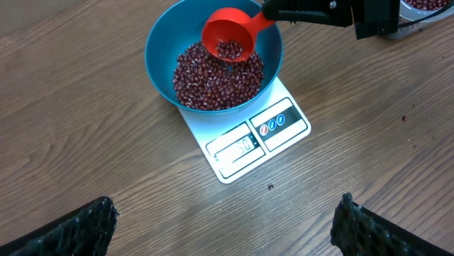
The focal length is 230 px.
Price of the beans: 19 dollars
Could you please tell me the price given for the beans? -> The beans cost 19 dollars.
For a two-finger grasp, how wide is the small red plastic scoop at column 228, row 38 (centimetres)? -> 5.8
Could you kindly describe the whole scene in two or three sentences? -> A blue bowl holding small dark red beans rests on a white digital scale on a brown wood-grain surface. A black gripper holds a red scoop with some beans in it over the bowl. Dark gripper parts show at the bottom corners, and part of another container of beans is visible at the top right.
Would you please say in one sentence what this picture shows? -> A red scoop is held over a blue bowl of small dark red beans that sits on a white kitchen scale.
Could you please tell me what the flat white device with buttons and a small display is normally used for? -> Weighing things.
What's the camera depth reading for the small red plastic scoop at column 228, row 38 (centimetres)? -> 27.5
